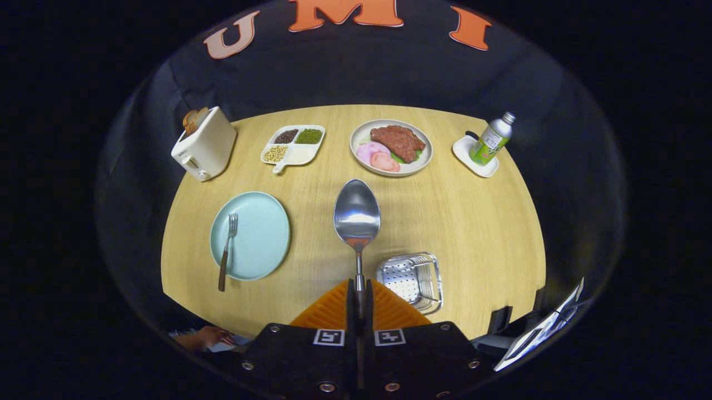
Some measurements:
Who's closer to the camera, the spot at pixel (273, 298) or the spot at pixel (407, 176)?
A. the spot at pixel (273, 298) B. the spot at pixel (407, 176)
Answer:
A
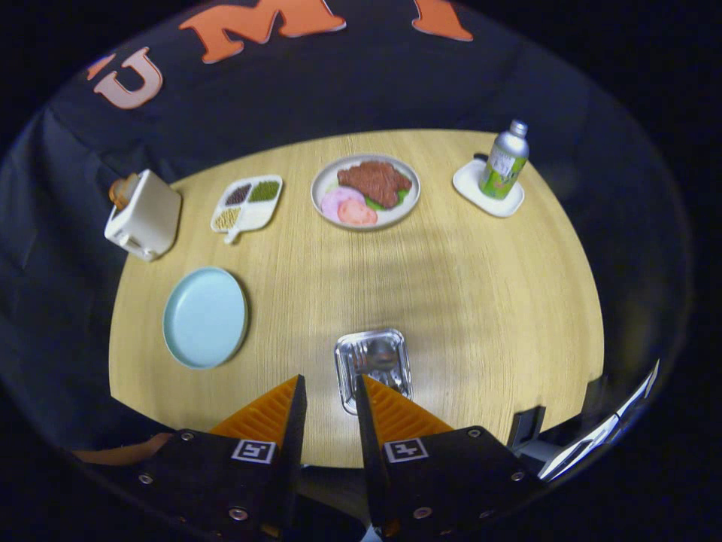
Who's closer to the camera, the spot at pixel (367, 119) or the spot at pixel (480, 344)?
A. the spot at pixel (480, 344) B. the spot at pixel (367, 119)
Answer:
A
